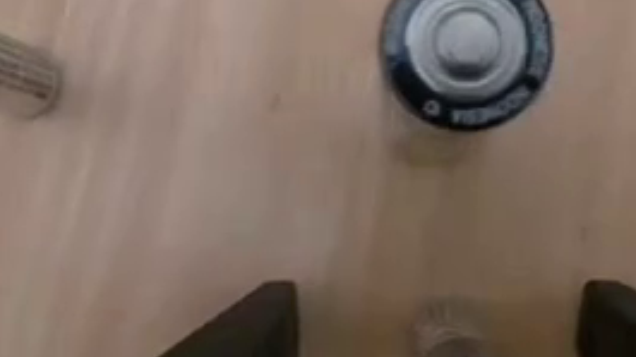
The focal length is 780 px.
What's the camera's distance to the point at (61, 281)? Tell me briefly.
Close to 4.6 inches.
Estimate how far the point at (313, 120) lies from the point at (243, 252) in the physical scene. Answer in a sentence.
I'd say 0.9 inches.
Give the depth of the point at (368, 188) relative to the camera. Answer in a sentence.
It's roughly 4.5 inches from the lens.
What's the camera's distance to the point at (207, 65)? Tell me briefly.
Close to 4.6 inches.
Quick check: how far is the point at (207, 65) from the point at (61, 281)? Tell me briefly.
~1.5 inches
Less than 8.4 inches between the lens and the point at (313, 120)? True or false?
true
